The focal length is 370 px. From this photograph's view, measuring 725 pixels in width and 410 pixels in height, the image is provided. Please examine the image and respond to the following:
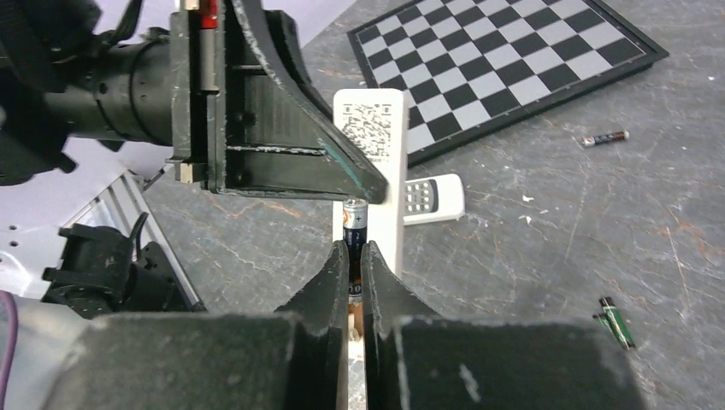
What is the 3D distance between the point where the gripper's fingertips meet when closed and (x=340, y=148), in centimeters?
5.5

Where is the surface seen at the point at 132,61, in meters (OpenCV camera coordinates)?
(-0.120, -0.076, 0.193)

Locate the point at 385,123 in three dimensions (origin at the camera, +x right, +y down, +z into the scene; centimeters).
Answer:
(1.2, -4.0, 17.9)

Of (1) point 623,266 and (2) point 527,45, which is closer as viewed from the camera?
(1) point 623,266

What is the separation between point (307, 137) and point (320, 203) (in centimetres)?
30.6

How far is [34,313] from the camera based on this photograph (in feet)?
1.880

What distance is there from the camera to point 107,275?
15.16 inches

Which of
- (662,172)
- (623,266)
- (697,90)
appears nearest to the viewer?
(623,266)

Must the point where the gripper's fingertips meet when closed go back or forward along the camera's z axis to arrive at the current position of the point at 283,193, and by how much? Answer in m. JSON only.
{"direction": "forward", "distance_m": 0.036}

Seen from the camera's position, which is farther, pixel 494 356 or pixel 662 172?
pixel 662 172

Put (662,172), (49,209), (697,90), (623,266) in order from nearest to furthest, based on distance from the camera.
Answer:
(623,266), (662,172), (697,90), (49,209)

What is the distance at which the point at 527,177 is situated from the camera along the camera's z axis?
40.6 cm

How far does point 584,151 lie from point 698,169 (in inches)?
3.78

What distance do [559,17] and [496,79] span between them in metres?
0.125

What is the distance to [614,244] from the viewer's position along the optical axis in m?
0.343

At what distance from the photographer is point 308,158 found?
0.186m

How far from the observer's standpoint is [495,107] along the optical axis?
17.40 inches

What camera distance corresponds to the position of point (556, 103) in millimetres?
428

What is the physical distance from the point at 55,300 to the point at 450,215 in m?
0.419

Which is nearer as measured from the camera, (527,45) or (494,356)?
(494,356)

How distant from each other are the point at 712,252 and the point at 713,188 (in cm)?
6.5

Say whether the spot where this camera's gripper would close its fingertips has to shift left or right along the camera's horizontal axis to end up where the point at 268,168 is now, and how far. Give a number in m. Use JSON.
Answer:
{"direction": "left", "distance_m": 0.046}

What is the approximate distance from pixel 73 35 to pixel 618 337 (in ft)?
1.378

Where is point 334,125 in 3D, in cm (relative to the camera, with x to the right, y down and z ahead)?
(-1.3, -4.0, 18.5)

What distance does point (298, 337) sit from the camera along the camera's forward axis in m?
0.039

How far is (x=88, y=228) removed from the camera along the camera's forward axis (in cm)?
39.0

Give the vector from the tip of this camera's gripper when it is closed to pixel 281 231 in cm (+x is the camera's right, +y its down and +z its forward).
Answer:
(-10.3, 1.6, 33.8)
